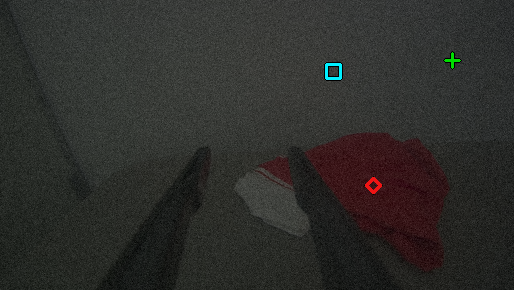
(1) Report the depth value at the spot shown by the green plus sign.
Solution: 554 mm
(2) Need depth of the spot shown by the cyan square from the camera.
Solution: 569 mm
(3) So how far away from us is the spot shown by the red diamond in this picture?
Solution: 286 mm
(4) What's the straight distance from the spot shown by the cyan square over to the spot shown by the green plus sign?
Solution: 361 mm
